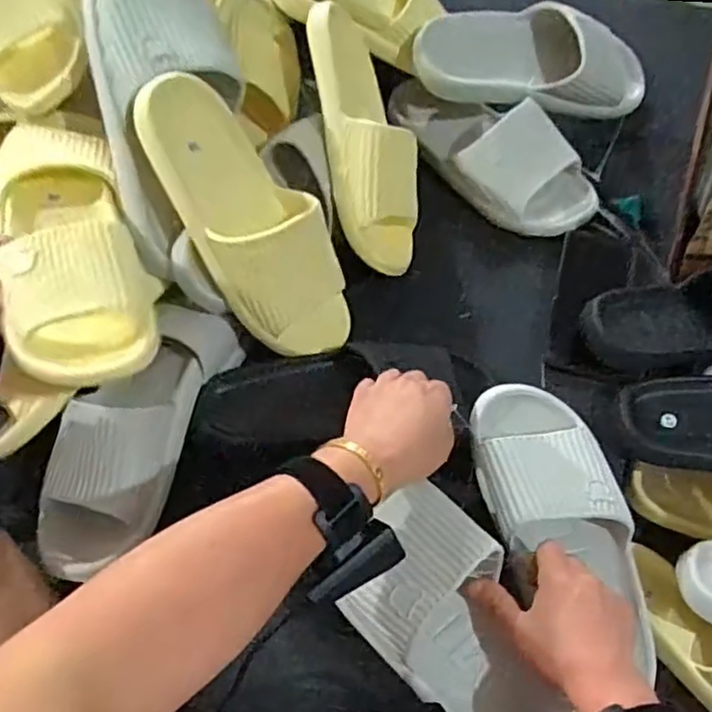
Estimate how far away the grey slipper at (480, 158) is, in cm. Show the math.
Edge pixels: (416, 79), (558, 237)
Real size across the view ≈ 23.0 cm
Size in pixels = √((558 - 416)² + (237 - 79)²) = 212 px
Focal length ≈ 670 px
Distance = focal length × real size / size in pixels = 670 × 23.0 / 212 = 72.7 cm
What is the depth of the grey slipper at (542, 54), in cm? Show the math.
Edge pixels: (411, 47), (644, 76)
Real size across the view ≈ 25.7 cm
Size in pixels = √((644 - 411)² + (76 - 47)²) = 235 px
Distance = focal length × real size / size in pixels = 670 × 25.7 / 235 = 73.3 cm
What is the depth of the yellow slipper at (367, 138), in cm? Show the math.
Edge pixels: (343, 10), (387, 276)
Real size across the view ≈ 26.9 cm
Size in pixels = √((387 - 343)² + (276 - 10)²) = 270 px
Distance = focal length × real size / size in pixels = 670 × 26.9 / 270 = 66.8 cm
